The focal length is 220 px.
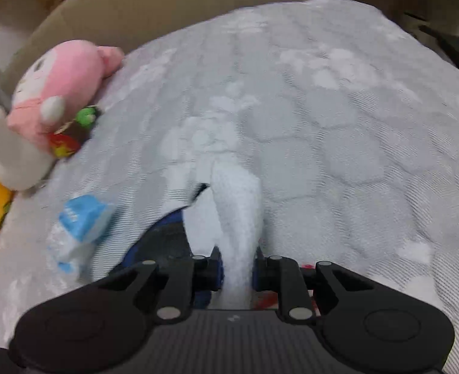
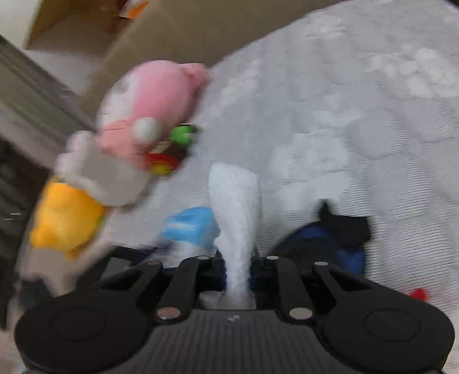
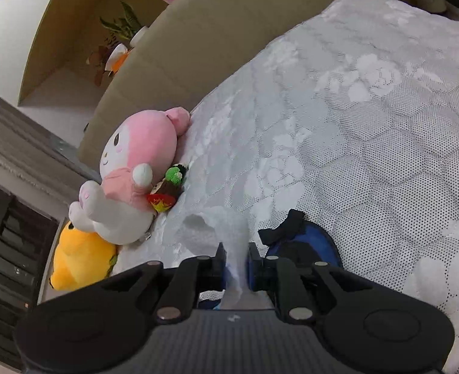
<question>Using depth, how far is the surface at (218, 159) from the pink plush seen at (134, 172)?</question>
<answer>~7.7 inches</answer>
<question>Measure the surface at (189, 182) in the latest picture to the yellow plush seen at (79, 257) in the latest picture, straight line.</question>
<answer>~17.4 inches</answer>
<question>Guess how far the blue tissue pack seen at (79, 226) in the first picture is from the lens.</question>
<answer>~8.2 inches</answer>
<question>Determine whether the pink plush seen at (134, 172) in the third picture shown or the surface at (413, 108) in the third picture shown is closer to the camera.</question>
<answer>the surface at (413, 108) in the third picture shown</answer>
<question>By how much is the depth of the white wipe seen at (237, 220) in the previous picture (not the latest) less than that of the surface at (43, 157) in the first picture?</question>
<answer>8.6 inches</answer>
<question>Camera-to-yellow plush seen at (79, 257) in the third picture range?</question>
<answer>~22.4 inches</answer>
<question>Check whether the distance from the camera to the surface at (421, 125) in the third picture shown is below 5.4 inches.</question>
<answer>nope</answer>
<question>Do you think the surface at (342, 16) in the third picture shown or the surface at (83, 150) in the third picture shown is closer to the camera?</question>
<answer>the surface at (342, 16) in the third picture shown</answer>
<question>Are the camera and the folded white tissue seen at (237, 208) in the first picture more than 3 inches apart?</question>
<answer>yep</answer>
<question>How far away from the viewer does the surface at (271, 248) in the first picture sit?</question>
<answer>~7.1 inches</answer>
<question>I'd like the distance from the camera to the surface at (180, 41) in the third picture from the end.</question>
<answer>~19.1 inches</answer>
